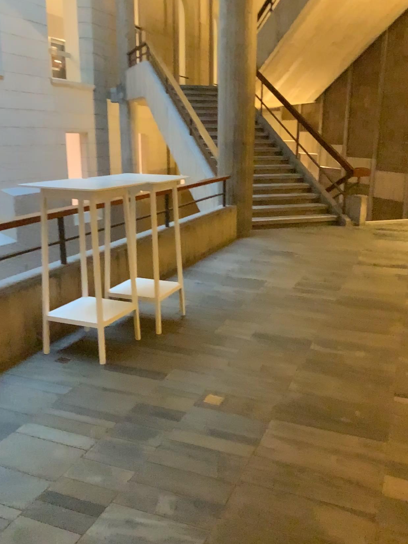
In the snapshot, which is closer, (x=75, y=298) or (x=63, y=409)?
(x=63, y=409)

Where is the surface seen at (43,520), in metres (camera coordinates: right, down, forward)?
(-0.64, 0.99, 2.13)

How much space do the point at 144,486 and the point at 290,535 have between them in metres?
0.66

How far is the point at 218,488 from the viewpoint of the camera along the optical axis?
2303 millimetres

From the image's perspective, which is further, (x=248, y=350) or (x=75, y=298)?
(x=75, y=298)

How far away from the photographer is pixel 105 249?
3924 millimetres

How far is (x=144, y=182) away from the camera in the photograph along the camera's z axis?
11.7 ft

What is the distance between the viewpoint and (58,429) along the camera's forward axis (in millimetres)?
2766

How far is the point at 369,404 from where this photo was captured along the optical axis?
301cm

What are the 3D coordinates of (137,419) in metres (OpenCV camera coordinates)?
(-0.36, 0.80, 2.86)

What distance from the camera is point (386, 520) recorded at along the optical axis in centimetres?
210

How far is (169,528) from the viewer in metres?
2.08

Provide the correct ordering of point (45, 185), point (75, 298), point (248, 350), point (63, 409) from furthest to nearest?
point (75, 298)
point (248, 350)
point (45, 185)
point (63, 409)

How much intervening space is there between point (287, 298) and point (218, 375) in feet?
5.56

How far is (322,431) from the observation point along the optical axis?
2727 millimetres

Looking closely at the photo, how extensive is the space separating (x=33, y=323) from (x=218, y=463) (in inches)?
74.6

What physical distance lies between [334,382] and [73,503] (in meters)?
1.75

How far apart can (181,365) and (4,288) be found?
4.20ft

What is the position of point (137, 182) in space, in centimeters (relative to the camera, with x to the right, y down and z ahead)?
(-45, -60, 351)

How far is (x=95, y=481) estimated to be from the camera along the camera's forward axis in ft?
7.72

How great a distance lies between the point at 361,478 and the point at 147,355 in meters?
1.75

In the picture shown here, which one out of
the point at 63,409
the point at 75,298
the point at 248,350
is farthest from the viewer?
the point at 75,298

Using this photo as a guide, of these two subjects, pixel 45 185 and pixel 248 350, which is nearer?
pixel 45 185
